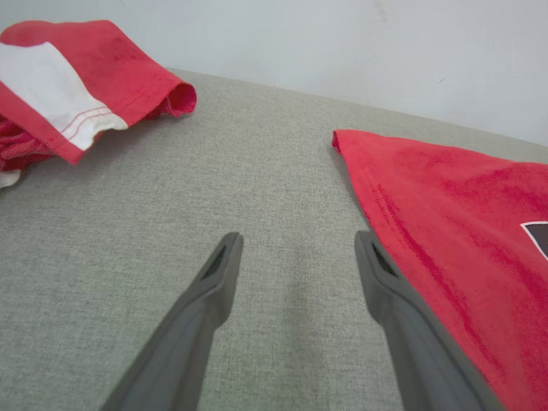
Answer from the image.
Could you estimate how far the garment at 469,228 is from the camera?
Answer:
17.6cm
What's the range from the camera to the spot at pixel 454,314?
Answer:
13.3cm
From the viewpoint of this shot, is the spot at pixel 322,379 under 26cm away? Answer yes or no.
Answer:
yes
